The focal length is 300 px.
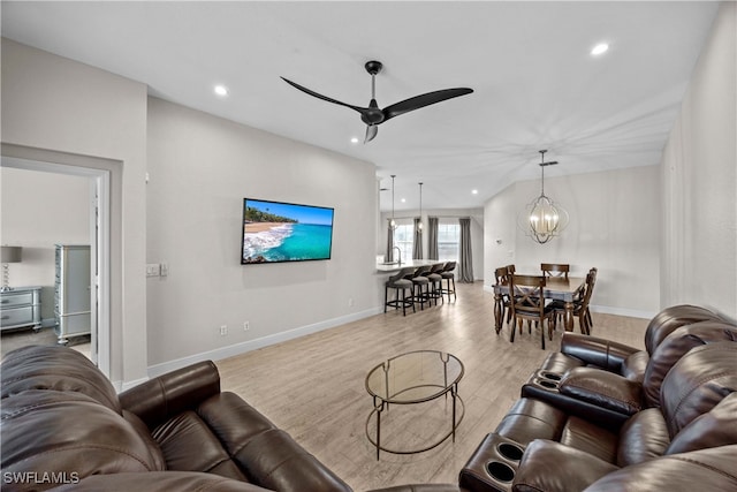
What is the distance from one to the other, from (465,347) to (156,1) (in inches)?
180

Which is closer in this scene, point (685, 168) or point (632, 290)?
point (685, 168)

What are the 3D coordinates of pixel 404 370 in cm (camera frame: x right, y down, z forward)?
(33, 112, 274)

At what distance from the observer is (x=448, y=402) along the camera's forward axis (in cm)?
274

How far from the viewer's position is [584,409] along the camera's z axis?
5.53 feet

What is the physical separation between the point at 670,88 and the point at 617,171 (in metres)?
3.63

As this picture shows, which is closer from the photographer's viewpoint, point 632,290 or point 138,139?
point 138,139

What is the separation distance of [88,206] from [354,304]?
481 cm

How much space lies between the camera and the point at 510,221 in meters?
7.74

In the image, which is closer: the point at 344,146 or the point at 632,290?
the point at 344,146

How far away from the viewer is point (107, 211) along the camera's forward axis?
9.16ft

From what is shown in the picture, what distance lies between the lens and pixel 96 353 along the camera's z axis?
2.91 meters

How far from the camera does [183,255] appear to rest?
3.45 metres

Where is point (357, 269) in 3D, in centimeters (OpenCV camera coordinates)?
(-20, 42, 554)

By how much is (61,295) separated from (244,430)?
4.49 metres

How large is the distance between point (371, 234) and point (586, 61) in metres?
3.95

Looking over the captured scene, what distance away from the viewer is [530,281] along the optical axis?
4223 millimetres

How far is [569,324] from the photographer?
4.45 m

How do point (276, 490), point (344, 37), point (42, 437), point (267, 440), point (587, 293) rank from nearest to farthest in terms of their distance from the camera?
1. point (42, 437)
2. point (276, 490)
3. point (267, 440)
4. point (344, 37)
5. point (587, 293)

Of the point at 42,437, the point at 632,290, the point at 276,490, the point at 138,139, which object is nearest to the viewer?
the point at 42,437

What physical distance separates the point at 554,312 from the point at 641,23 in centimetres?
354

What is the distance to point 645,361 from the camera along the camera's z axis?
2.04m

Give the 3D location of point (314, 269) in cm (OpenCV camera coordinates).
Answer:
(-85, 37, 483)
